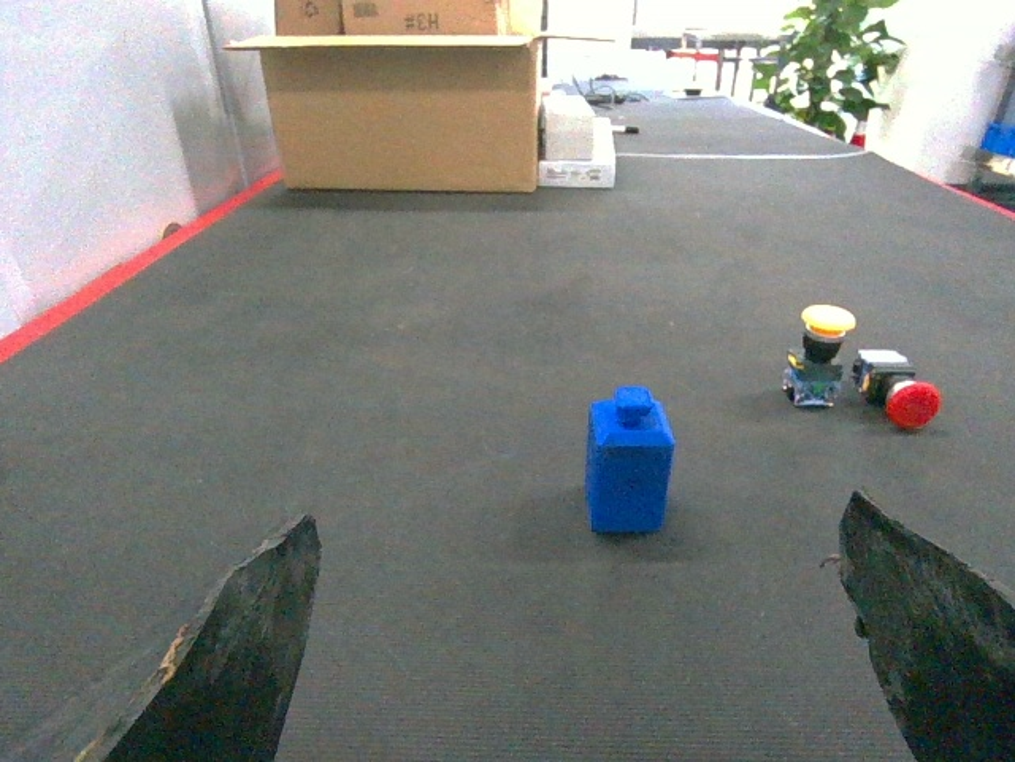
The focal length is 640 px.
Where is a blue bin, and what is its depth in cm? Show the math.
Location: (631, 445)
Edges: (588, 458), (672, 462)
Apparent size = sqrt((672 - 588)^2 + (462 - 458)^2) = 84 px
Actual size ≈ 4.9 cm
Depth = focal length * actual size / apparent size = 640 * 4.9 / 84 = 37.3 cm
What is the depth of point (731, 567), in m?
0.39
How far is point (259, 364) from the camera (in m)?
0.61
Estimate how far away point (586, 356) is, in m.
0.62
